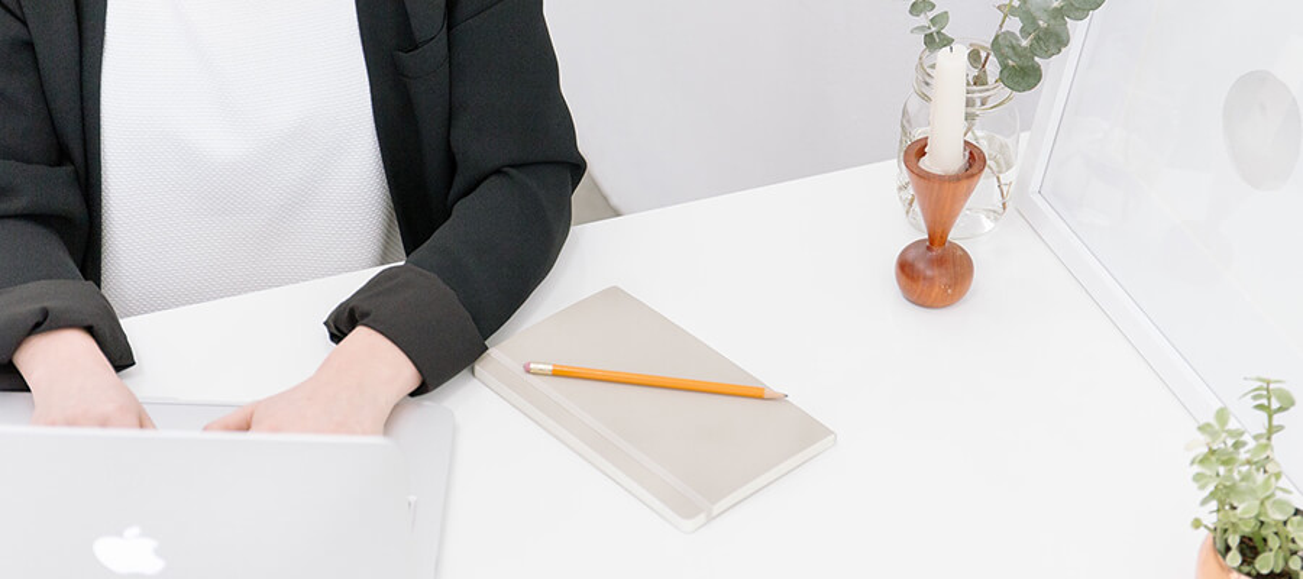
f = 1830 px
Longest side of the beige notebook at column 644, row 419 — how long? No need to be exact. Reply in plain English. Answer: The true length of the beige notebook at column 644, row 419, not its pixel size, is 0.2 m.
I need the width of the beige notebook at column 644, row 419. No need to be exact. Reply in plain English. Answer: Side to side, the width of the beige notebook at column 644, row 419 is about 0.1 m.
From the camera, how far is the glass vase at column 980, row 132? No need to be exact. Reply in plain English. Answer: The picture puts the glass vase at column 980, row 132 at a depth of 1.5 m.
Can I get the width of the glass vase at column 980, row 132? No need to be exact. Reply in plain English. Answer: Edge to edge, the glass vase at column 980, row 132 spans 0.1 m.
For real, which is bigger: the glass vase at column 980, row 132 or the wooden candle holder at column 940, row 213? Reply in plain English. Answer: For the glass vase at column 980, row 132 versus the wooden candle holder at column 940, row 213, the larger object is the glass vase.
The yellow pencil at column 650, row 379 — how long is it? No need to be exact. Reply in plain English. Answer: Measured end to end, the yellow pencil at column 650, row 379 is approximately 0.2 m.
